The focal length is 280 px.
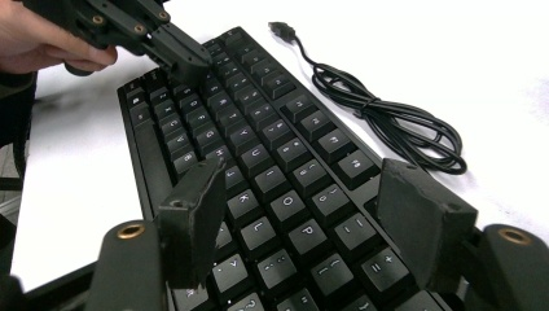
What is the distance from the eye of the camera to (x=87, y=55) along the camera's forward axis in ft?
0.674

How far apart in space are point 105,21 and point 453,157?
0.220 metres

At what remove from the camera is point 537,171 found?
145mm

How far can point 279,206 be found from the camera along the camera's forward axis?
0.460ft

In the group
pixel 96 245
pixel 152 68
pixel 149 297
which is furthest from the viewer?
pixel 152 68

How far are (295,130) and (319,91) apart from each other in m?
0.058

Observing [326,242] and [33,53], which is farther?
[33,53]

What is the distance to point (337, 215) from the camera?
0.132 m

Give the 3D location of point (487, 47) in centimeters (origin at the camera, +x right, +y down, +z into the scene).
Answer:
(15.9, -8.1, 20.8)

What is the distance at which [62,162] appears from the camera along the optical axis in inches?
8.99

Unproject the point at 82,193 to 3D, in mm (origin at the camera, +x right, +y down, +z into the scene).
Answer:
(-140, 28, 203)

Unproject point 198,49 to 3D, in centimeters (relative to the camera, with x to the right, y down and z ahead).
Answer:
(-5.3, -7.4, 19.7)

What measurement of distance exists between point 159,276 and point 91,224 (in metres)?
0.168

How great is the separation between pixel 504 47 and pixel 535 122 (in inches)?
2.96

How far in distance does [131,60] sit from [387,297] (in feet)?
1.077

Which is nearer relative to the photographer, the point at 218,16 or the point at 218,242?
the point at 218,242

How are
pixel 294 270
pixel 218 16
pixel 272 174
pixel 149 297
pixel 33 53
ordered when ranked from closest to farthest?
pixel 149 297
pixel 294 270
pixel 272 174
pixel 33 53
pixel 218 16

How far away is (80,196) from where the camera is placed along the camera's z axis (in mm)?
202

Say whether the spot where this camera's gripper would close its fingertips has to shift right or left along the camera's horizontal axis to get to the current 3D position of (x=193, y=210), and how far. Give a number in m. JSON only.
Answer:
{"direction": "left", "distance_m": 0.028}

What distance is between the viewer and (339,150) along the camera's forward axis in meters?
0.152

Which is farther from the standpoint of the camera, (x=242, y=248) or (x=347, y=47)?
(x=347, y=47)

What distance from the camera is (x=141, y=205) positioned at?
0.168 m

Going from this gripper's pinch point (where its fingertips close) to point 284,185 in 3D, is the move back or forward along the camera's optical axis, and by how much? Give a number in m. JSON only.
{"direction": "forward", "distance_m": 0.037}

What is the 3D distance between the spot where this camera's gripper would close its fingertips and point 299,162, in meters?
0.045

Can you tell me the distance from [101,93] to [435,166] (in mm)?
297

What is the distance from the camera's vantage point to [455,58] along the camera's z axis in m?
0.208

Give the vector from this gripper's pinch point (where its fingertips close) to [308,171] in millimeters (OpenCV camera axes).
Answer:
(9, 2, 36)
